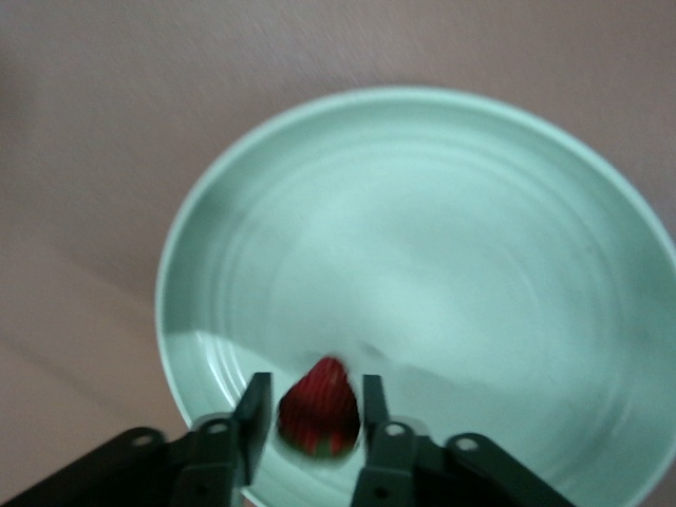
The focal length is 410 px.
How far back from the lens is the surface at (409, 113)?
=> 13.7 cm
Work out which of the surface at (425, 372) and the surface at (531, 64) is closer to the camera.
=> the surface at (531, 64)
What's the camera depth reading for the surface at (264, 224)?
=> 17.0 cm
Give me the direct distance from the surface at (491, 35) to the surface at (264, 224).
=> 10.9 cm
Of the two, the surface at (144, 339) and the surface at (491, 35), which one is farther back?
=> the surface at (144, 339)
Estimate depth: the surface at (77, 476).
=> 9.4 cm
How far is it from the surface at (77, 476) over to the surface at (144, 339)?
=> 12.7 cm
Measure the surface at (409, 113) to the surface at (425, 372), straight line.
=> 10.6 cm
